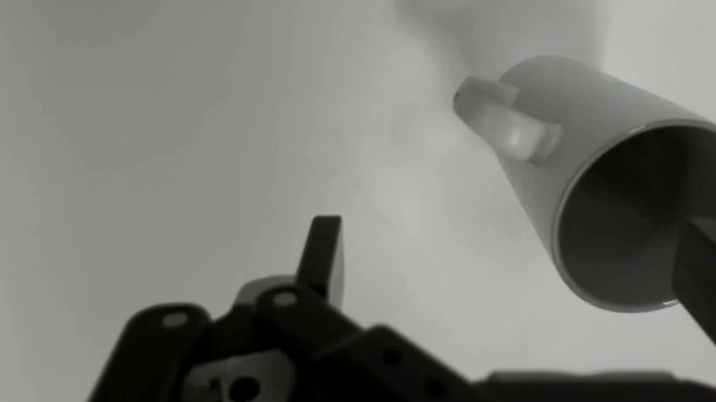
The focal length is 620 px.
Can you tell if the spot at pixel 169,288 is more than 6 inches away from the camera? Write 1 for yes and 0 for no.
1
Give me the depth of the cup at 593,154.
About 8.3 inches.
From where this photo was taken, how far away is the spot at pixel 152,104?
Approximately 12.6 inches.
Report the point-to-point distance between the spot at pixel 715,75 and the cup at 593,154.
Straight line: 7.1 inches.
